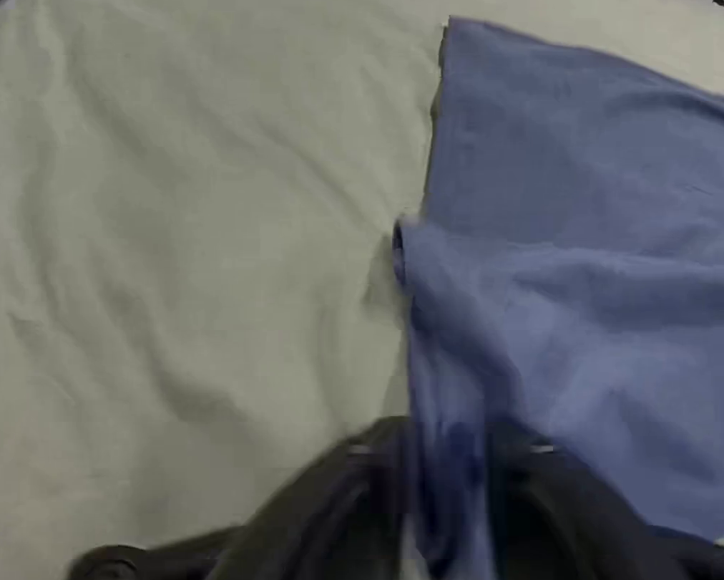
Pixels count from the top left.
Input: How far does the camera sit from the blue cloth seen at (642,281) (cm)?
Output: 14.9
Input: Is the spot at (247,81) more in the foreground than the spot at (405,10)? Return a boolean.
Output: True
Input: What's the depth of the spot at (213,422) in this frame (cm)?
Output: 14.0
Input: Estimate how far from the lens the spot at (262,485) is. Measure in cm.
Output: 13.0
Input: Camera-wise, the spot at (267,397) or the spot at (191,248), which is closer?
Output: spot at (267,397)
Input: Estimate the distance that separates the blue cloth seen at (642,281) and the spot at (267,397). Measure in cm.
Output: 16.1
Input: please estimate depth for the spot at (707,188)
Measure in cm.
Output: 19.5
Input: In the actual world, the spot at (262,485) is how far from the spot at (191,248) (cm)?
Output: 10.4
